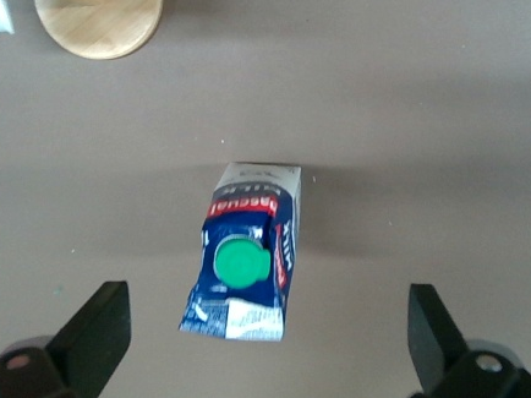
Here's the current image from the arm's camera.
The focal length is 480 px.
What's the along-axis gap between the gripper tips and the milk at pixel (251, 243) (millimeters)? Answer in JSON.
Answer:
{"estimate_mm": 141}
For alignment with the milk at pixel (251, 243), is a left correction of the hand required? Answer in JSON.
Answer:
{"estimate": true}
